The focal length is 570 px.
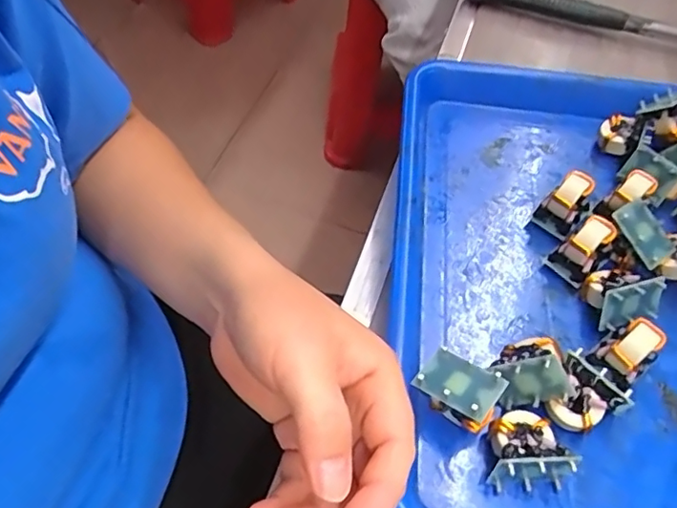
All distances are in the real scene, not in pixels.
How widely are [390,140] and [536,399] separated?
102.3 cm

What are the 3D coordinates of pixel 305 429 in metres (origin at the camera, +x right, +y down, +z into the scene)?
(-0.012, 0.063, 0.203)

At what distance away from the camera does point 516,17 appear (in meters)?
0.508

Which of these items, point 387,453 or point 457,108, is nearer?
point 387,453

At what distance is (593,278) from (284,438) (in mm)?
204

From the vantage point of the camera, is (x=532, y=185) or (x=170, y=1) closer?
(x=532, y=185)

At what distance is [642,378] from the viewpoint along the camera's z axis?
1.030 feet

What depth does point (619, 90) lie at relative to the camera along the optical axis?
415 millimetres

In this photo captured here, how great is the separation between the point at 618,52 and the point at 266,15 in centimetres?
147.3

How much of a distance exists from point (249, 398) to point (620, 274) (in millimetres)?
224

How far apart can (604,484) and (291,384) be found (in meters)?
0.177

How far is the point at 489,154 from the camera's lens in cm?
41.2

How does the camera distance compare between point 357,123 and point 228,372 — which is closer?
point 228,372

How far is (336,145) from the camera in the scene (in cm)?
141.0

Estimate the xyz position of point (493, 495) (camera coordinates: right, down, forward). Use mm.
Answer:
(75, 117, 277)

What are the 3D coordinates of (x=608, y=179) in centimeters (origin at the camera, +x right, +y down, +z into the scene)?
(18.9, -5.2, 39.8)

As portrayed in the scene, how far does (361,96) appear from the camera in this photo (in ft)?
4.315

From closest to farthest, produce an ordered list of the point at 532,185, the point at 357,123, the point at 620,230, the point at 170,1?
1. the point at 620,230
2. the point at 532,185
3. the point at 357,123
4. the point at 170,1

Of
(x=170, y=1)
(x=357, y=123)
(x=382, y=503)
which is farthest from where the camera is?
(x=170, y=1)

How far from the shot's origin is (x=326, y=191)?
153.1cm

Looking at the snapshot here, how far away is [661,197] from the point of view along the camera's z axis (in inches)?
14.44

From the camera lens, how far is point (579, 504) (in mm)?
275

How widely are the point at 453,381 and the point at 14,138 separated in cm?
21.8
